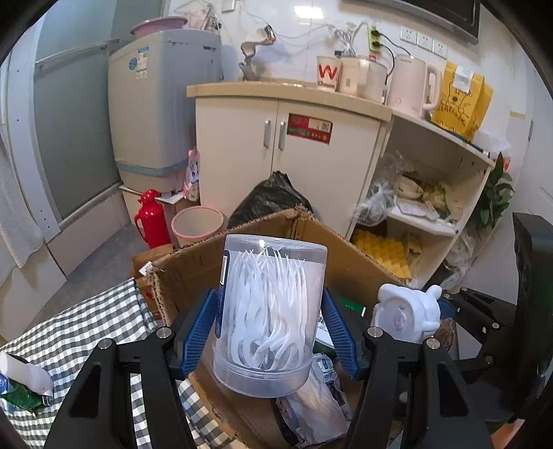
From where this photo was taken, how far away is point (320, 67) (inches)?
19.9 inches

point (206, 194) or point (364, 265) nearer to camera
point (364, 265)

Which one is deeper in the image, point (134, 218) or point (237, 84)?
point (134, 218)

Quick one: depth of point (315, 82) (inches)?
32.4 inches

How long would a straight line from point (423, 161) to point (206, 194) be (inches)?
43.0 inches

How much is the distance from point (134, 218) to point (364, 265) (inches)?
36.2 inches

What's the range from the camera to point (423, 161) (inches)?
32.0 inches

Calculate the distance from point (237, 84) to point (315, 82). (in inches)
18.6 inches

